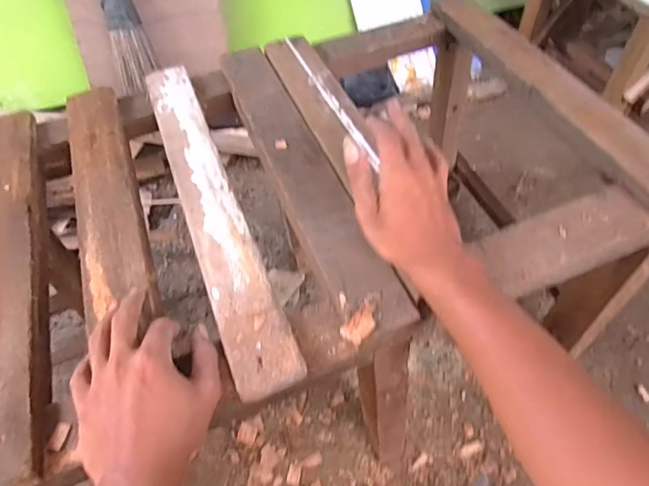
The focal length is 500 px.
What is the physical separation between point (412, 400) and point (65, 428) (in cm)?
53.8

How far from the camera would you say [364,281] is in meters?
0.44

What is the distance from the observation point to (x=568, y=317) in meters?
0.71

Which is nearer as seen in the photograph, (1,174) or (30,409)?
(30,409)

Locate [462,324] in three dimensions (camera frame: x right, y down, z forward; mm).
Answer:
(100, 59, 362)

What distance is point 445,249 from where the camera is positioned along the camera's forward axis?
16.20 inches

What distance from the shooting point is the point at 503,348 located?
1.094ft

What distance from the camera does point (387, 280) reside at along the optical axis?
442 mm

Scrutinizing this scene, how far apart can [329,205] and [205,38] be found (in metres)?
0.82

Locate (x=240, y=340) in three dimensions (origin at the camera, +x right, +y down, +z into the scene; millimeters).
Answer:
(-70, 80, 420)

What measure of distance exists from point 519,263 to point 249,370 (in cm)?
26.0

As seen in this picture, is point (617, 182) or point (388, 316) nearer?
point (388, 316)

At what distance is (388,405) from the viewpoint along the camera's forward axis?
55.6cm

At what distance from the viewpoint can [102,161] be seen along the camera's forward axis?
0.56 meters

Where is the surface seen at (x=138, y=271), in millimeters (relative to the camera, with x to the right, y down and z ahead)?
(-170, 26, 465)

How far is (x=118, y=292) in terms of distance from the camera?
1.494 feet

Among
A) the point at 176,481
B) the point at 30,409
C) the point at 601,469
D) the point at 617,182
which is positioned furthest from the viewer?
the point at 617,182

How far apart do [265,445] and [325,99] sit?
1.736 feet

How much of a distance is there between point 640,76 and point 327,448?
3.134 feet

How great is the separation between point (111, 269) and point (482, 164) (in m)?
0.85

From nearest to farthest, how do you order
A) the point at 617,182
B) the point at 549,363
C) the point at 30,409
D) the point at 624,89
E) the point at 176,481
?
the point at 549,363
the point at 176,481
the point at 30,409
the point at 617,182
the point at 624,89

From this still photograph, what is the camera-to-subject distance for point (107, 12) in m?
1.05

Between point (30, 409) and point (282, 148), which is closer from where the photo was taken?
point (30, 409)
